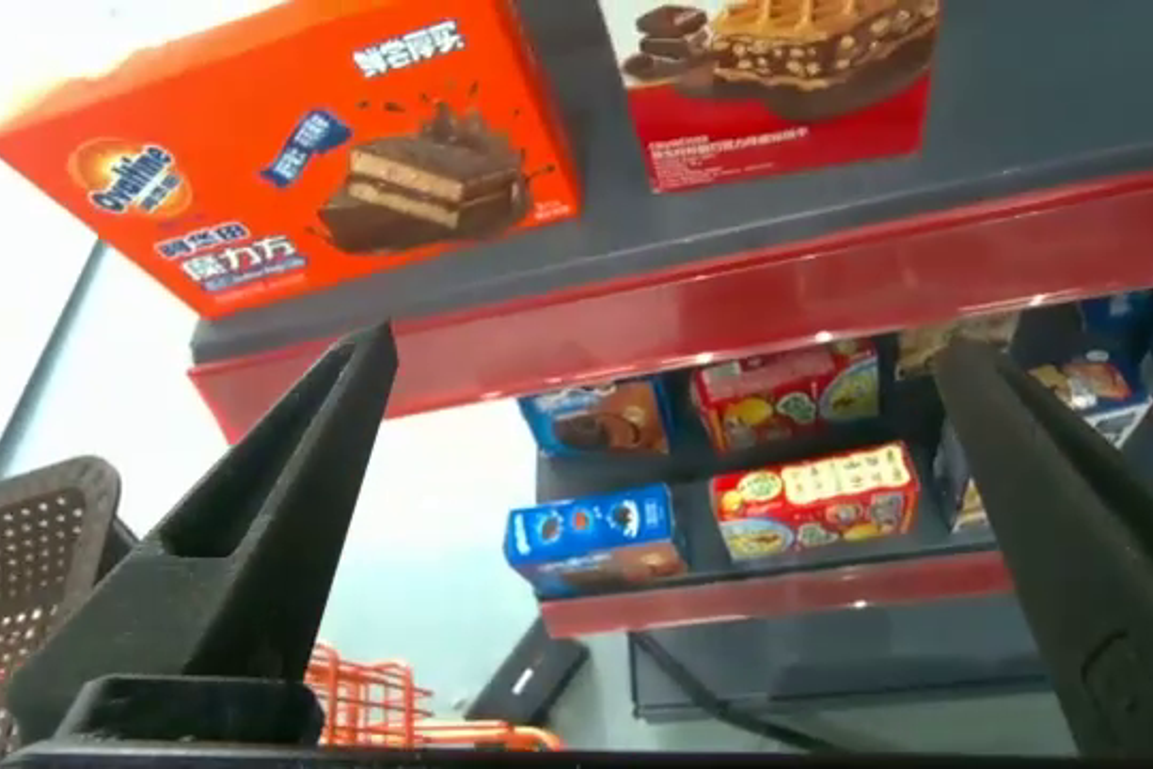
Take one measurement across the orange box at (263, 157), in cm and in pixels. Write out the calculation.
Real size ≈ 16.3 cm
Edge pixels: (72, 213), (540, 77)
Size in pixels = sqrt((540 - 72)^2 + (213 - 77)^2) = 487 px
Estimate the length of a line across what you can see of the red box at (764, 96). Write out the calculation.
Real size ≈ 9.6 cm
Edge pixels: (628, 96), (925, 96)
Size in pixels = 925 - 628 = 297 px
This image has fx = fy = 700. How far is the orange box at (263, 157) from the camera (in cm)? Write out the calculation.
Depth = focal length * real size / size in pixels = 700 * 16.3 / 487 = 23.4 cm
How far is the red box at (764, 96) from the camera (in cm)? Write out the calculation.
Depth = focal length * real size / size in pixels = 700 * 9.6 / 297 = 22.6 cm
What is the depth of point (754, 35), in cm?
20.8
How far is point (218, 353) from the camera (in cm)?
29.0
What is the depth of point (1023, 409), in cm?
10.2
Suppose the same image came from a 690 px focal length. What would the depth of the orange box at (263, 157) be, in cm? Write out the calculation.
Depth = focal length * real size / size in pixels = 690 * 16.3 / 487 = 23.1 cm
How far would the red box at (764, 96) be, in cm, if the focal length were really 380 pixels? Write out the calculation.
Depth = focal length * real size / size in pixels = 380 * 9.6 / 297 = 12.3 cm
